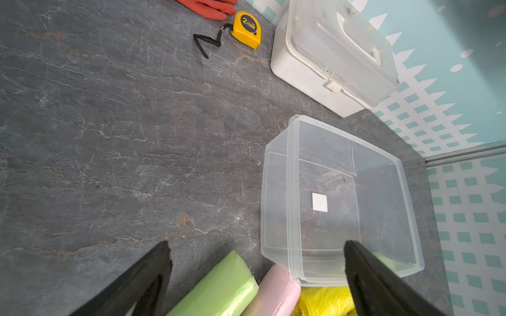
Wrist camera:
**Moving the gripper left: does that take it away from the orange glove at [213, 13]? Reply YES or NO.**
NO

**The pale green roll at [222, 295] must be brought in line with the gripper. Does it move left or right in the image?**
right

**Tell me if the yellow tape measure at [246, 31] is on the right or left side of the gripper as shown in the photo.**
left

**Looking at this image, would you say the pink roll at [275, 301] sits to the right of the gripper? Reply YES or NO.**
YES

**Suppose the orange glove at [213, 13] doesn't move. Would the pale green roll at [222, 295] have to travel farther from the camera or closer to the camera to reach it?**
farther

**Which way, up or down in the image, would the pink roll at [275, 301] have to slide to end up at the orange glove at [213, 13]?**
up

